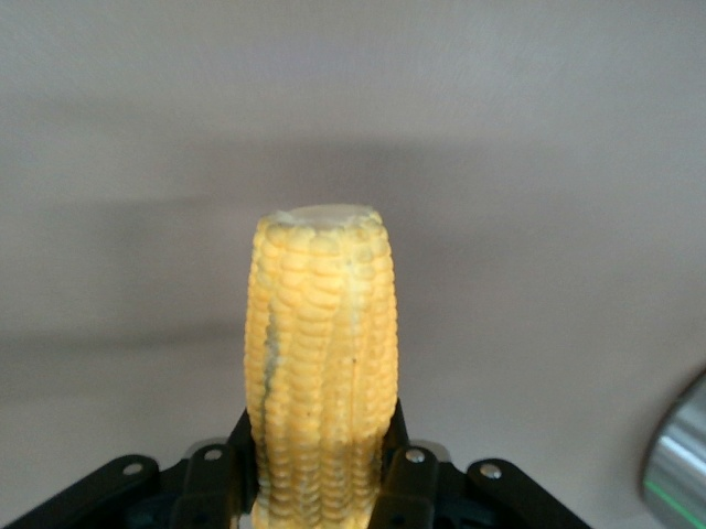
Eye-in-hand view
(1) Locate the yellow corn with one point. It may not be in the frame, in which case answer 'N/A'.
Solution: x=319, y=352
